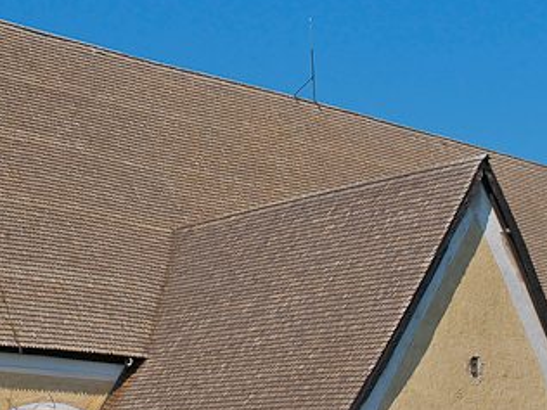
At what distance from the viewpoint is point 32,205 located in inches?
870

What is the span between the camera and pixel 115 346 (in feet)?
68.8

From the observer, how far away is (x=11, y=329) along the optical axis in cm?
1966

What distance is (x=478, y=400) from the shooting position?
19.7m

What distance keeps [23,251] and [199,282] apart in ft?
10.7

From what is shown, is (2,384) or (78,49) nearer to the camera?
(2,384)

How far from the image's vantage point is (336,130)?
3078cm

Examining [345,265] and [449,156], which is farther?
[449,156]

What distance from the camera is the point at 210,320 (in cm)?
2126

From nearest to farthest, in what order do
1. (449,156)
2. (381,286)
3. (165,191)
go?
(381,286) → (165,191) → (449,156)

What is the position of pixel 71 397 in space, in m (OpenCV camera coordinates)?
(-3.31, 3.16, 20.58)

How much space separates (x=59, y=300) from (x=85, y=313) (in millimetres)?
525

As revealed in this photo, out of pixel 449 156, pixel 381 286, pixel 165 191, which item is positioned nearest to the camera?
pixel 381 286

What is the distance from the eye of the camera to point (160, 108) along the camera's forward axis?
88.0 ft

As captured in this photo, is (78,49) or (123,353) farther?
(78,49)

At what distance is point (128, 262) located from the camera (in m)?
23.0

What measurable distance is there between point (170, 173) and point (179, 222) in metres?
1.21

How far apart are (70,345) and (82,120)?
19.5 feet

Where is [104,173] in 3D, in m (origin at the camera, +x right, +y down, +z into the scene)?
(-3.25, -0.60, 24.12)

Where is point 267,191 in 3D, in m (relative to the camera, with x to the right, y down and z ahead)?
(-0.13, -0.30, 27.16)

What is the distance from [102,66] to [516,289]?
34.9ft

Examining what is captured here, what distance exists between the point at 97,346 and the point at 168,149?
20.7 feet

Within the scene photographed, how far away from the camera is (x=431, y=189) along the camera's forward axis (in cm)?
2028
